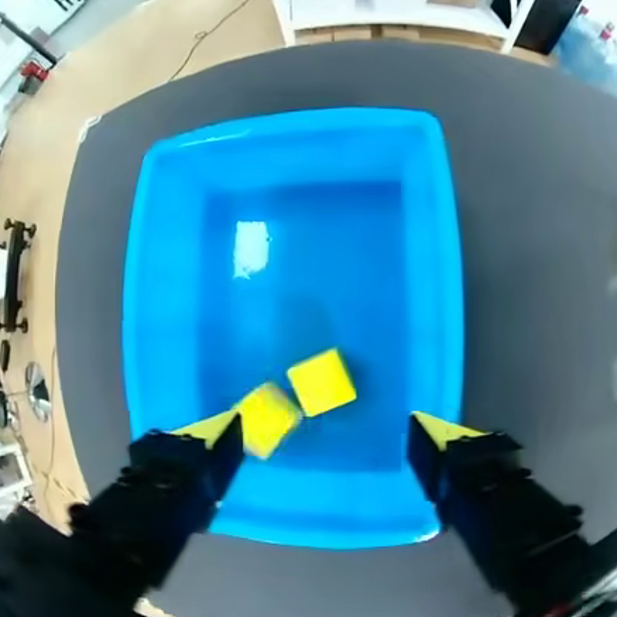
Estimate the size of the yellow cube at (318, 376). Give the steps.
Real size ≈ 3.4 cm
Opposite edges: (310, 357), (332, 408)
Size in pixels = √((332 - 310)² + (408 - 357)²) = 56 px
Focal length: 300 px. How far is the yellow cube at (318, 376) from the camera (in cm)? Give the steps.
Depth = focal length × real size / size in pixels = 300 × 3.4 / 56 = 18.2 cm
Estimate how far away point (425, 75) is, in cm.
19.7
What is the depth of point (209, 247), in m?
0.20
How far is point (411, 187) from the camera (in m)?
0.17
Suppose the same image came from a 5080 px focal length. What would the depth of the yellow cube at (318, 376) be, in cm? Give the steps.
Depth = focal length × real size / size in pixels = 5080 × 3.4 / 56 = 308.4 cm
